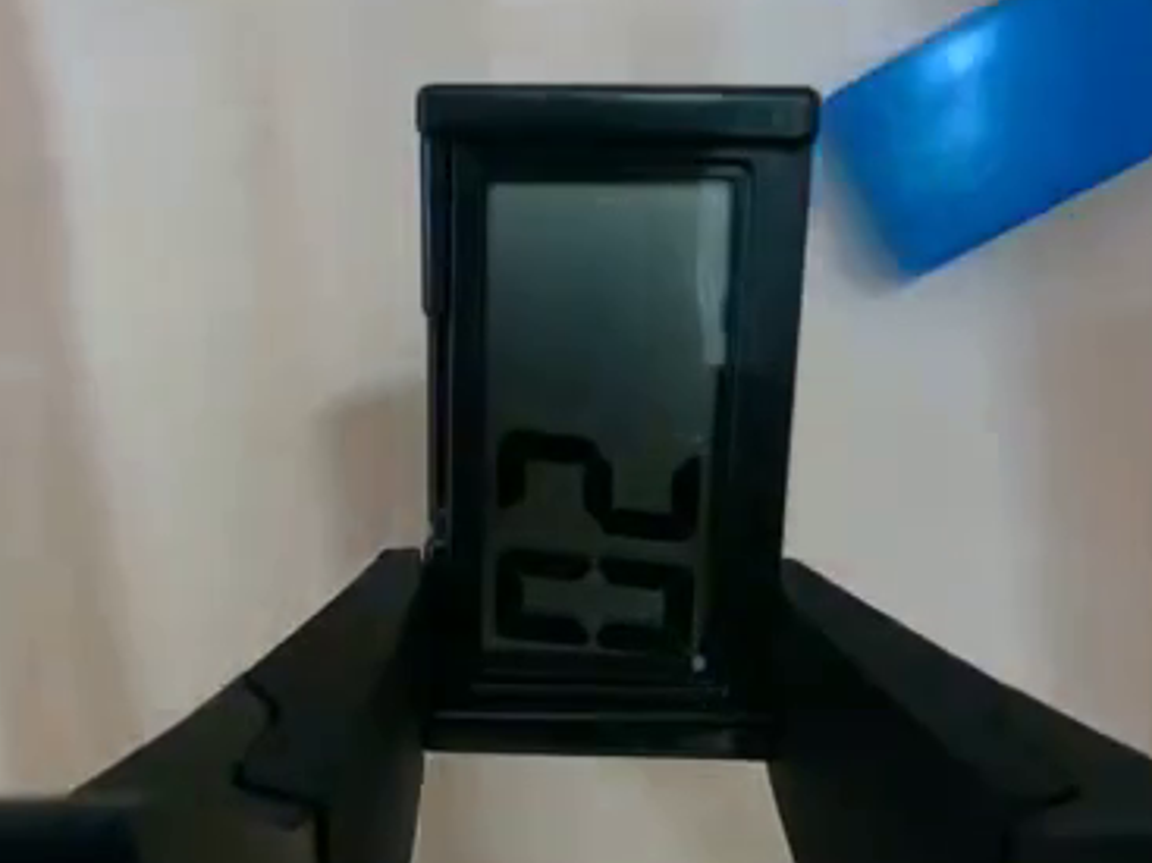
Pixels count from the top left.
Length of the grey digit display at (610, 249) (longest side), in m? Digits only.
0.044
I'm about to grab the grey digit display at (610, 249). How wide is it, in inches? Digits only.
0.8
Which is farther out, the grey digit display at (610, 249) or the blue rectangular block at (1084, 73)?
blue rectangular block
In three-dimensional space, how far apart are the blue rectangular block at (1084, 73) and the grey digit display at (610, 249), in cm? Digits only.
12.1
